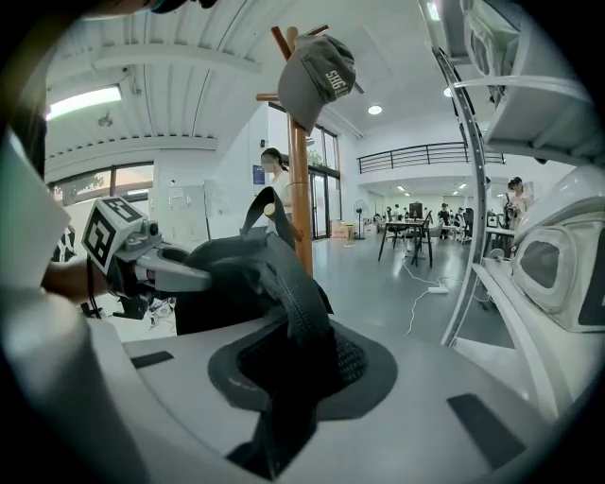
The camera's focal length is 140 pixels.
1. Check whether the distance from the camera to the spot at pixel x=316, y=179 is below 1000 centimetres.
Yes.
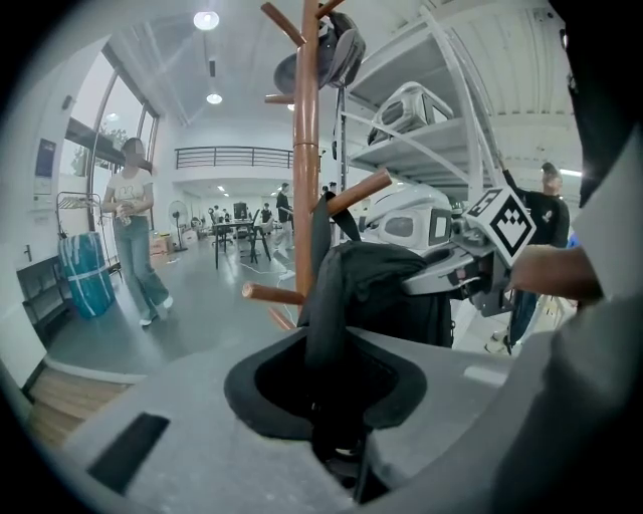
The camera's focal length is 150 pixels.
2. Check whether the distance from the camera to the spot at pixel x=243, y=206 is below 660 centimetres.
Yes.
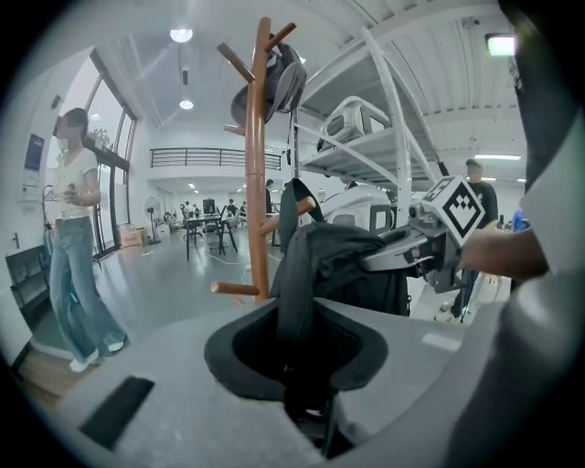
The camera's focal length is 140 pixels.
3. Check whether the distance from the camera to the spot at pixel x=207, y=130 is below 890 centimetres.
Yes.
